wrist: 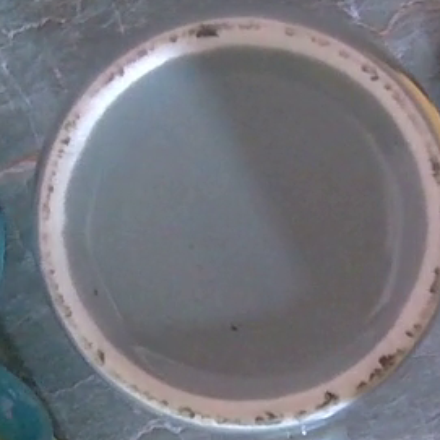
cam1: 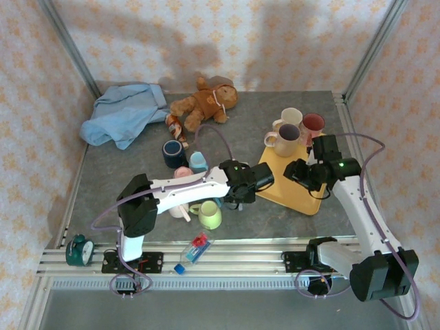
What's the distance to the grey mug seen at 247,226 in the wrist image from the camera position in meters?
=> Around 0.080 m
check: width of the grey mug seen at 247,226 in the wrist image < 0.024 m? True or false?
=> False
